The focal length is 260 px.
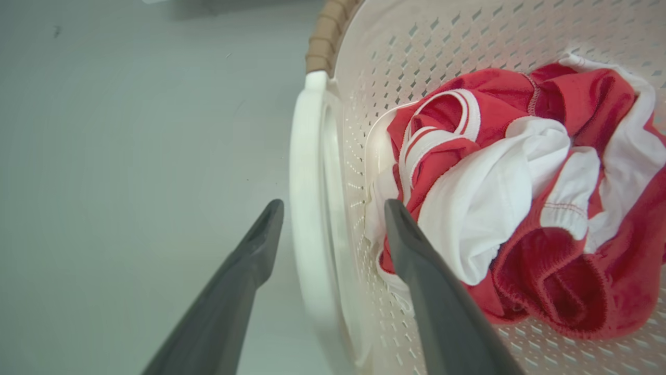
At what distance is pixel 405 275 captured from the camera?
0.086m

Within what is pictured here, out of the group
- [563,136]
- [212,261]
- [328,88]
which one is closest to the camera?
[328,88]

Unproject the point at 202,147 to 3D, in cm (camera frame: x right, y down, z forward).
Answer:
(-14.3, -5.6, 27.2)

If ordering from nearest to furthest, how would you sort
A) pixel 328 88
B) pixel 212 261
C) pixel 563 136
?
pixel 328 88, pixel 563 136, pixel 212 261

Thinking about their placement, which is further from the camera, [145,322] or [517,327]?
[145,322]

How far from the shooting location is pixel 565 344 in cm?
15.6

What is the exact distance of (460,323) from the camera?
6.1cm

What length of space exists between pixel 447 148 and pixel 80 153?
37.9 centimetres

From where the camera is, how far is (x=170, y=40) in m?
0.275

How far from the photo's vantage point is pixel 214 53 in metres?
0.273

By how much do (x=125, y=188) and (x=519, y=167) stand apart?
364 mm

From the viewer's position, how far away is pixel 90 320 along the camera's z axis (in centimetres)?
26.3

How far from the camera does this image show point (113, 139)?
274 mm

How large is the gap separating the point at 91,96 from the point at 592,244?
0.491 m

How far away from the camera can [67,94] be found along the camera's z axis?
0.274 meters

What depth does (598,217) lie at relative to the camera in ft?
0.545

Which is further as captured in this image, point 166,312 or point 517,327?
point 166,312

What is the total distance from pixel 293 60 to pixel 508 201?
0.793 ft

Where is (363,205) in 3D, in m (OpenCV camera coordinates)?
(0.021, 0.005, 0.181)

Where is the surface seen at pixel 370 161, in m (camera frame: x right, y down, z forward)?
(0.028, -0.028, 0.192)

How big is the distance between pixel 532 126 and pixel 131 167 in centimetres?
37.2

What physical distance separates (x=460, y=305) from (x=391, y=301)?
12.8cm

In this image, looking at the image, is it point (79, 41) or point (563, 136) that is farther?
point (79, 41)
